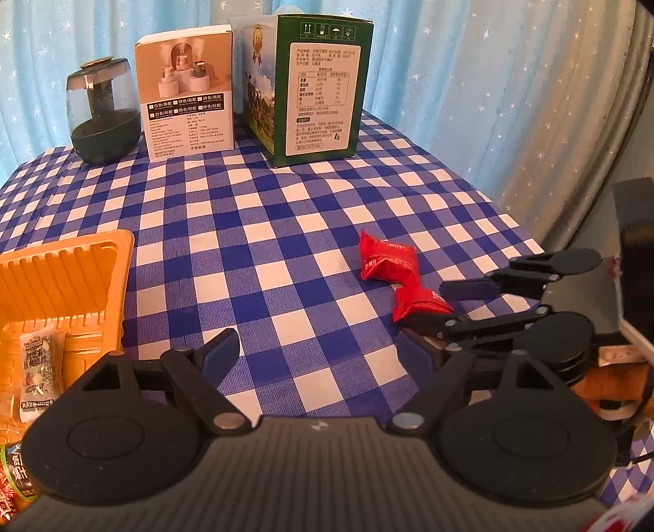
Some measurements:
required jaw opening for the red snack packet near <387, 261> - 34 millimetres
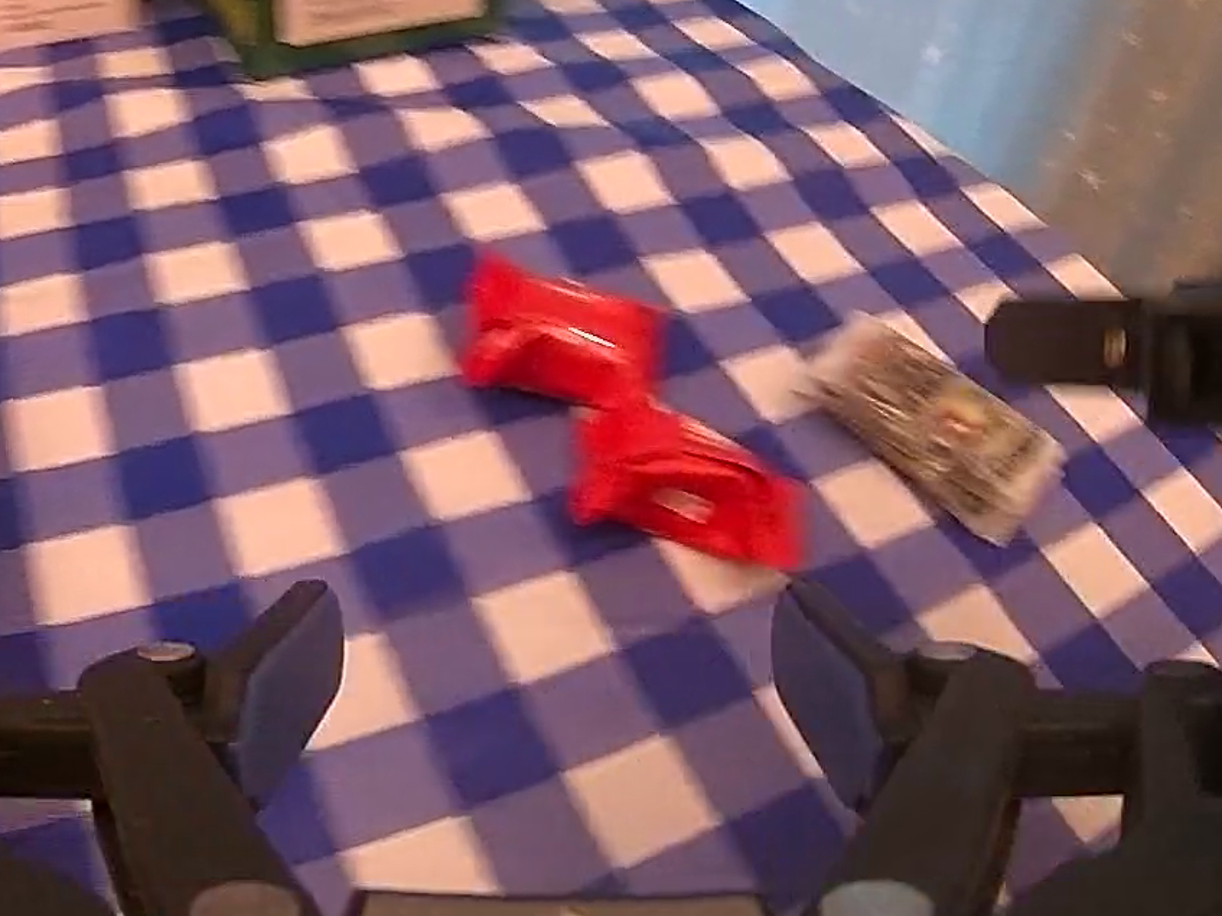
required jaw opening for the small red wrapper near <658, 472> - 32 millimetres
